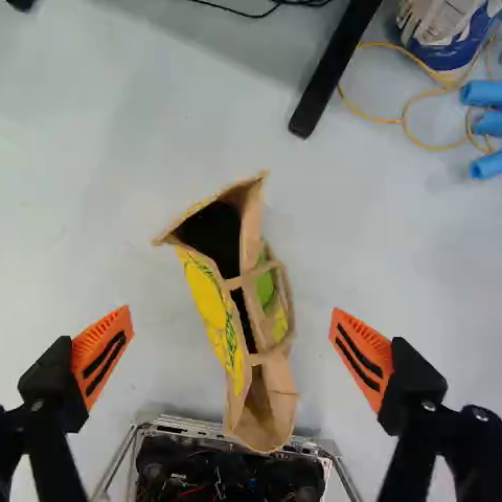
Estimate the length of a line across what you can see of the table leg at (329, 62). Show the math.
Physical size ≈ 6.7 cm
Edges: (320, 58), (344, 70)
Size in pixels = √((344 − 320)² + (70 − 58)²) = 27 px
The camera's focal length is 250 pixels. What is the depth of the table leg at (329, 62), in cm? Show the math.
Distance = focal length × physical size / size in pixels = 250 × 6.7 / 27 = 62.0 cm
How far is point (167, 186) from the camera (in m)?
0.671
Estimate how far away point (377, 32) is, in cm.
64.7
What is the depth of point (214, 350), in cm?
67.1
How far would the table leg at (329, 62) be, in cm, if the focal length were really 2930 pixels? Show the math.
Distance = focal length × physical size / size in pixels = 2930 × 6.7 / 27 = 727.1 cm
